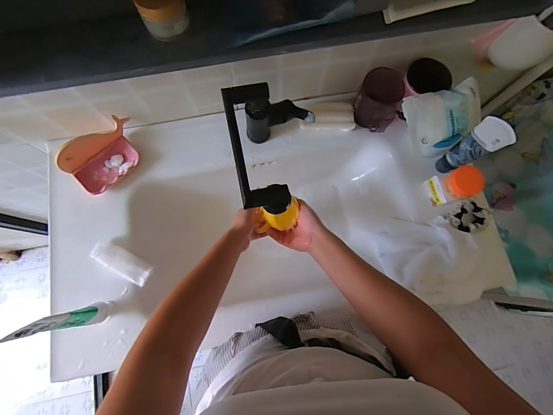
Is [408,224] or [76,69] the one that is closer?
[76,69]

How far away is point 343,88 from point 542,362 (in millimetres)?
1707

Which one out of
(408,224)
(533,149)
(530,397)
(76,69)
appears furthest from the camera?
(530,397)

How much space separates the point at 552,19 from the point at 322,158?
18.52 inches

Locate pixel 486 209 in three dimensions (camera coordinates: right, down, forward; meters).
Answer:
(0.425, 0.004, 0.553)

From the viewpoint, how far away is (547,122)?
67.7cm

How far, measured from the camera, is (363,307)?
1.252 ft

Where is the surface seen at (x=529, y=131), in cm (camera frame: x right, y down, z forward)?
(65.6, -19.7, 71.2)

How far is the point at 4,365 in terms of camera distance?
1.300 metres

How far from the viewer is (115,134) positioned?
559mm

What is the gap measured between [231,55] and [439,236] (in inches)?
18.93

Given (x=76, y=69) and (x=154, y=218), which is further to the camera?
(x=154, y=218)

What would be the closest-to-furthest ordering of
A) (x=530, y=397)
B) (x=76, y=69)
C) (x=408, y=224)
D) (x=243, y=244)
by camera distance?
(x=76, y=69), (x=243, y=244), (x=408, y=224), (x=530, y=397)

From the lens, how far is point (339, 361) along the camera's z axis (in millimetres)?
314

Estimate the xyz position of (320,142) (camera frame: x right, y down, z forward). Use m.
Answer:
(0.101, -0.151, 0.632)

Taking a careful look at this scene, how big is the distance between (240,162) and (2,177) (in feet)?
2.329

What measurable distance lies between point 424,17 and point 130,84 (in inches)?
18.72

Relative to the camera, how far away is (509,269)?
0.830 metres

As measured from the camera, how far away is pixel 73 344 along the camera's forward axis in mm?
498

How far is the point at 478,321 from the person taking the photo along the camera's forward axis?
4.481 feet

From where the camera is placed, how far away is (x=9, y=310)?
1.371m

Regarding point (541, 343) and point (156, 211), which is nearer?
point (156, 211)

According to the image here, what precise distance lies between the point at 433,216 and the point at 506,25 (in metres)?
0.379
